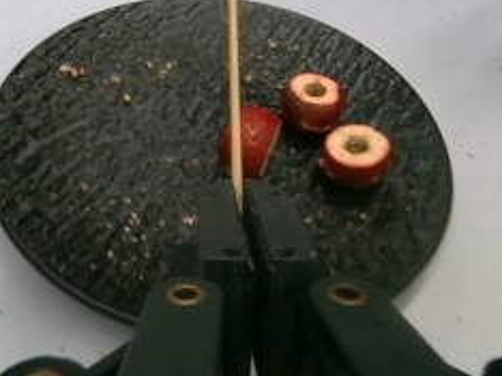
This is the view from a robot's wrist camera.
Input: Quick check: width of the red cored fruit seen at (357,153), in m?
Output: Around 0.028 m across.
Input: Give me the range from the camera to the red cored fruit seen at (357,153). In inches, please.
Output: The red cored fruit seen at (357,153) sits about 8.2 in away.
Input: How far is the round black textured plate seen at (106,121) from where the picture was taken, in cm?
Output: Roughly 22.3 cm.
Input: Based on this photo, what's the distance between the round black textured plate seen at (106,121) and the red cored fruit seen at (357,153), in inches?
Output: About 4.6 in, straight-line.
